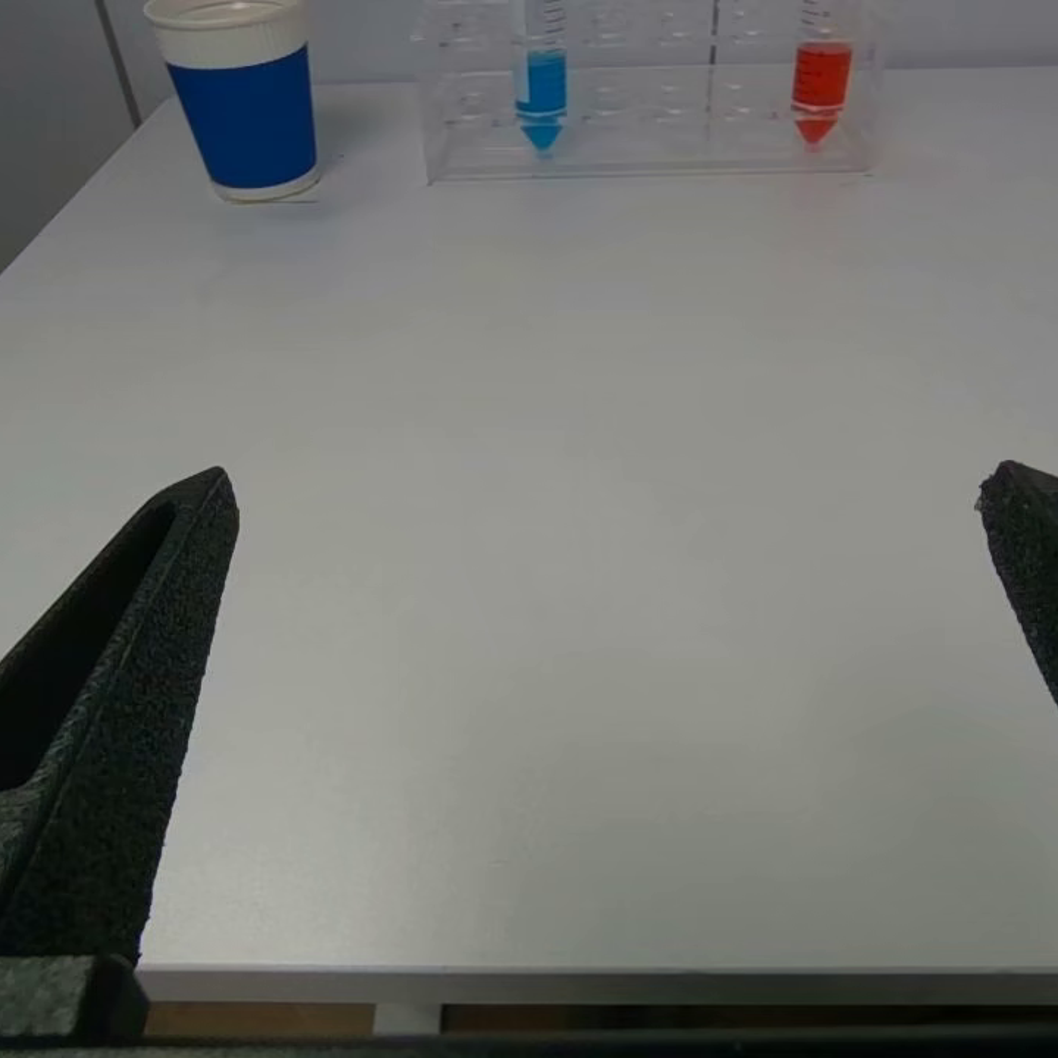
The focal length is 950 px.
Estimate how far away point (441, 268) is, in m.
0.440
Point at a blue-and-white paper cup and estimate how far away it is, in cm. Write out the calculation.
Position in the image: (257, 134)
Opposite edges: (181, 102), (310, 91)
Span in the image = √((310 − 181)² + (102 − 91)²) = 129 px
Real span ≈ 6.3 cm
Depth = focal length × real span / span in the image = 950 × 6.3 / 129 = 46.4 cm
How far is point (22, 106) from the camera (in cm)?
71.8
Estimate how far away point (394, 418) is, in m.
0.355
